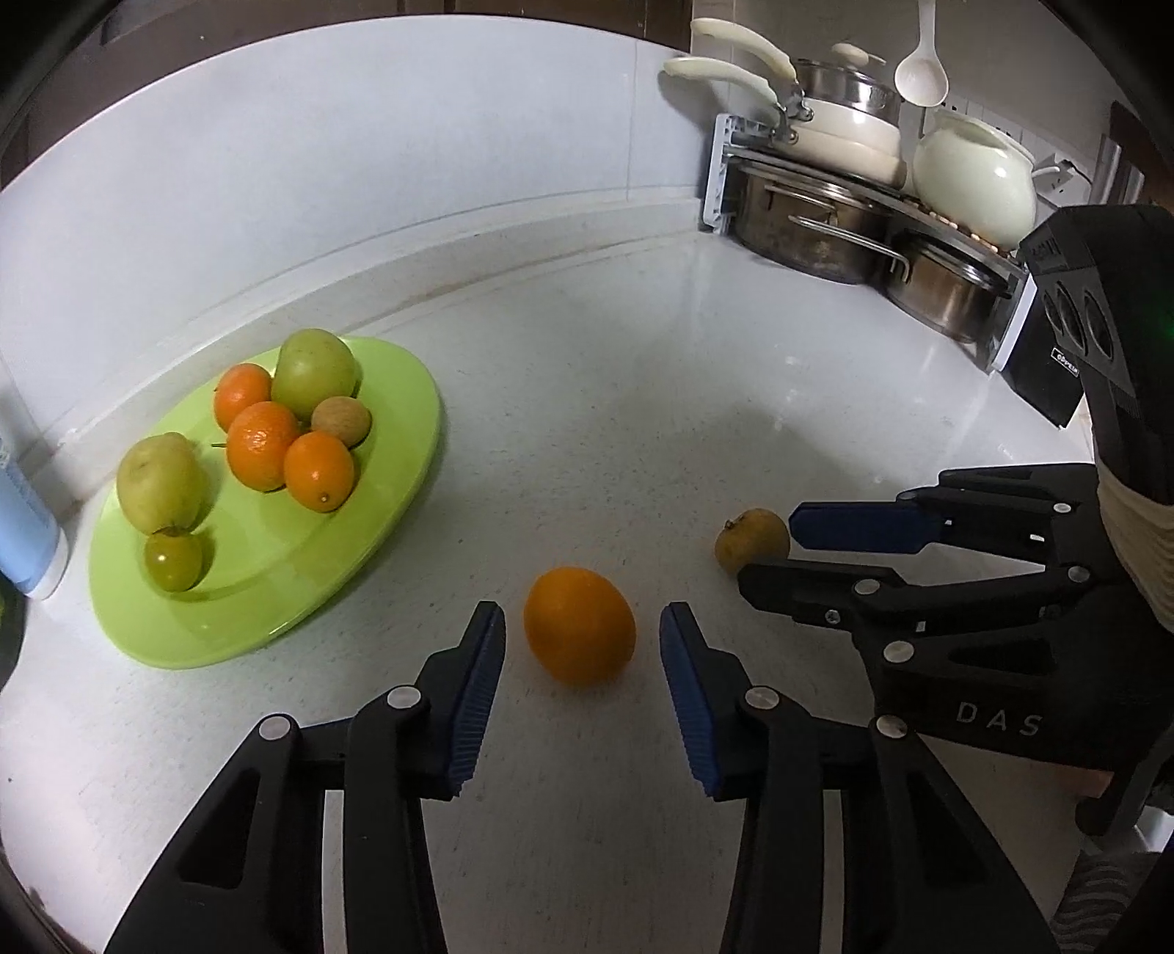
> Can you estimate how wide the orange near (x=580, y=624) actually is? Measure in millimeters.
The width across the orange near (x=580, y=624) works out to 31 millimeters.
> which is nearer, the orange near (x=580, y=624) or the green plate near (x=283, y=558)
Weighing the orange near (x=580, y=624) against the green plate near (x=283, y=558) for camera distance, the nearer is the orange.
